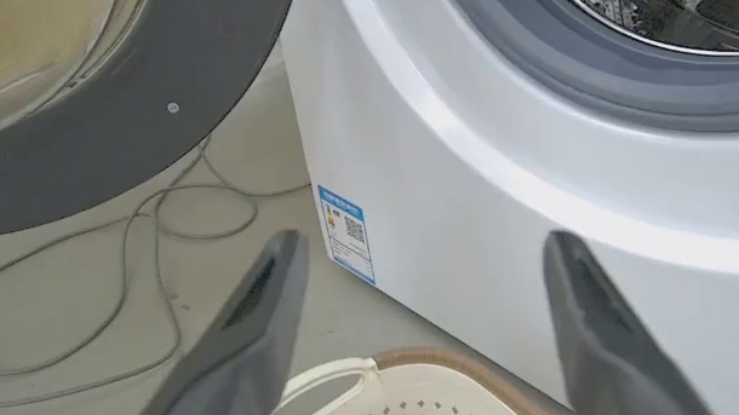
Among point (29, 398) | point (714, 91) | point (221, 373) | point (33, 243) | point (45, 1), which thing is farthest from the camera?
point (33, 243)

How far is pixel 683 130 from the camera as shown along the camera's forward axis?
319 mm

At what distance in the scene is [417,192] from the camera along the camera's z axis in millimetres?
497

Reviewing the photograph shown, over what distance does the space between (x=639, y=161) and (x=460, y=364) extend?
0.589 feet

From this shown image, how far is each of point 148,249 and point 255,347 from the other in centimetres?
76.7

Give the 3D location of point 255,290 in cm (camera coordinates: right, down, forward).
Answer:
(-1.8, 1.4, 9.7)

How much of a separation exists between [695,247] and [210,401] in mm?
338

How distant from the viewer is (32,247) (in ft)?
2.721

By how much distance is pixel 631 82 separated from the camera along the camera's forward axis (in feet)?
1.089

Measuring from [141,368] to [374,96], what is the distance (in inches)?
15.47

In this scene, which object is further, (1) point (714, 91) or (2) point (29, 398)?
(2) point (29, 398)

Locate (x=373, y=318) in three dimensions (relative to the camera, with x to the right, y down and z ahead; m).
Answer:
(0.005, 0.122, 0.650)

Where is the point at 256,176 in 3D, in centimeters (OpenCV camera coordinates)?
(-16.9, -4.7, 91.0)

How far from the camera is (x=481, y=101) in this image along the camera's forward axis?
417mm

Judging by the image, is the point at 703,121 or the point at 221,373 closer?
the point at 221,373

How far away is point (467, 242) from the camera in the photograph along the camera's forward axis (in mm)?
485

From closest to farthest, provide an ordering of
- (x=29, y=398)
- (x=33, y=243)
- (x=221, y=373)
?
(x=221, y=373), (x=29, y=398), (x=33, y=243)

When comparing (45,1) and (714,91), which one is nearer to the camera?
(714,91)

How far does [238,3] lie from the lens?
40.2 centimetres

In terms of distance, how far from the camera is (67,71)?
37.9 cm

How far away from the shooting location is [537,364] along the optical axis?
50.2cm

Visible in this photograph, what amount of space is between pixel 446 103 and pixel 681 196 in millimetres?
179

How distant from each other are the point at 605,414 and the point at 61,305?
77.5 cm
